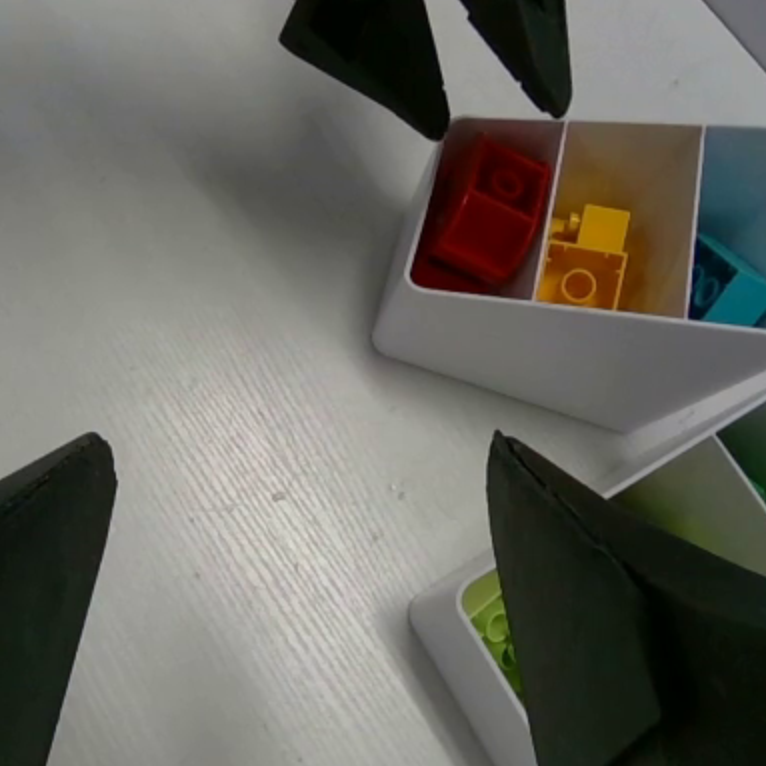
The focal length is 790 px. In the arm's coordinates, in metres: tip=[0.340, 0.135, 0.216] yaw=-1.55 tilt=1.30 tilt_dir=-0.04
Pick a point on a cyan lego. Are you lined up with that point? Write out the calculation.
Cyan lego: at (733, 287)
Where the gripper would land if lowered straight down: (225, 592)
Error right in the picture ≈ 0.182 m
Error up in the picture ≈ 0.106 m
Picture right, in the arm's axes = (cos(yaw), sin(yaw)) = (cos(-1.55), sin(-1.55)) = (0.021, -1.000)
Picture up, in the arm's axes = (-sin(yaw), cos(yaw)) = (1.000, 0.021)
Move = error right × picture right + error up × picture up = 0.182 × (0.021, -1.000) + 0.106 × (1.000, 0.021) = (0.110, -0.180) m
Goal = tip + move = (0.340, 0.135) + (0.110, -0.180) = (0.450, -0.045) m
Length of the move = √(0.110² + (-0.180)²) = 0.211 m
Lined up (within 0.02 m)? 0.211 ≥ 0.02, so no
